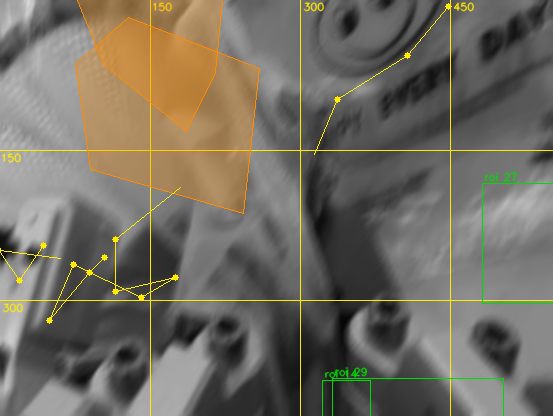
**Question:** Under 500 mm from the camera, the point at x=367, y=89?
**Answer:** yes

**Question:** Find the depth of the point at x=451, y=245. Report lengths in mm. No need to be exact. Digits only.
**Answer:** 449

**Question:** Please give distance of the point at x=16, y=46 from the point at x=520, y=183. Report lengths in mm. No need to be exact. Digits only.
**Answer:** 366

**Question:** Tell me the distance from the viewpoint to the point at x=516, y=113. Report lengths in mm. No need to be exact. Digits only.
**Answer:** 389

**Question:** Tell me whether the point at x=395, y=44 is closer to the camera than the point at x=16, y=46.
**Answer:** no

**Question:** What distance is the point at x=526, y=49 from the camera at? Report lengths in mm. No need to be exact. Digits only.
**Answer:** 369

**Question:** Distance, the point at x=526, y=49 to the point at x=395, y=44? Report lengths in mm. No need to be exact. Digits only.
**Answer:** 88

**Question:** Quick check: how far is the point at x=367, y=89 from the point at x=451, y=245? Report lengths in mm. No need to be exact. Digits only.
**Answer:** 128

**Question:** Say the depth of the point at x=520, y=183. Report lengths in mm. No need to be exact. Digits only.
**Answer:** 406

